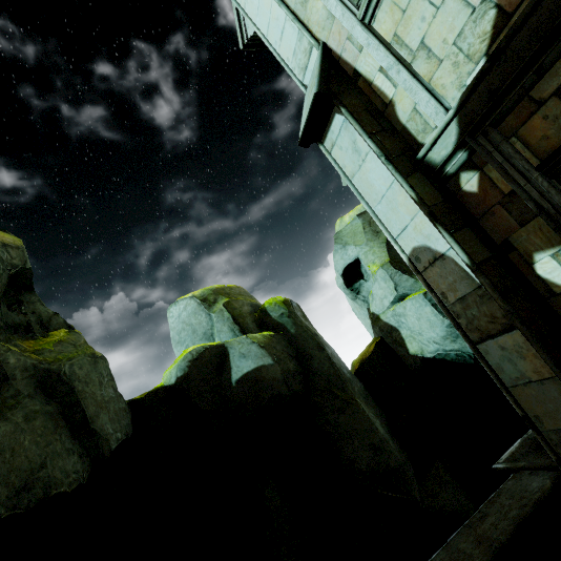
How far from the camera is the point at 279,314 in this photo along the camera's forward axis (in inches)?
314

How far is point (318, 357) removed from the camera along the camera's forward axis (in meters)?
7.36

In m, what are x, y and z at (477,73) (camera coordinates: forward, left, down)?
(3.26, -1.95, -2.04)

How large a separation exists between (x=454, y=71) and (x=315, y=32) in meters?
2.61

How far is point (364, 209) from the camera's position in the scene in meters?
10.5

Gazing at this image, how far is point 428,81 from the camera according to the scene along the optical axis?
3.96 m

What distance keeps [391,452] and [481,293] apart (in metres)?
3.89

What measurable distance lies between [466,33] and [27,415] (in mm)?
6683

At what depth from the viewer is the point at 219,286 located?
9.00 metres

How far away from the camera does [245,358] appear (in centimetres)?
670

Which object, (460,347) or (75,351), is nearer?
(75,351)

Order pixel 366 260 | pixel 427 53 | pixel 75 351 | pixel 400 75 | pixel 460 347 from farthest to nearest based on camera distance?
pixel 366 260 → pixel 460 347 → pixel 75 351 → pixel 400 75 → pixel 427 53

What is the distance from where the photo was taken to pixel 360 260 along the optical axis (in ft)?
29.6

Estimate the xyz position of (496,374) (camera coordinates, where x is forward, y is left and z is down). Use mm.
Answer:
(3933, -2558, 1113)

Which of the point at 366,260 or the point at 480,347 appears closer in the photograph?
the point at 480,347

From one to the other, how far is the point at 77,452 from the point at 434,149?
611cm

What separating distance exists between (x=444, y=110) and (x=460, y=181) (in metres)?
0.83

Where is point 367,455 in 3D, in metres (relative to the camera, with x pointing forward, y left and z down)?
(6.17, -1.60, 3.22)

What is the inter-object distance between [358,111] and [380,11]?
116cm

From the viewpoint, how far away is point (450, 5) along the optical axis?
3.48 metres

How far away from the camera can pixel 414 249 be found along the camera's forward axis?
4.36 metres

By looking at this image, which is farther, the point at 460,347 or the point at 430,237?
the point at 460,347

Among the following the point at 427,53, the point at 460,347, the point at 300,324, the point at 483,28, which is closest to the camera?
the point at 483,28
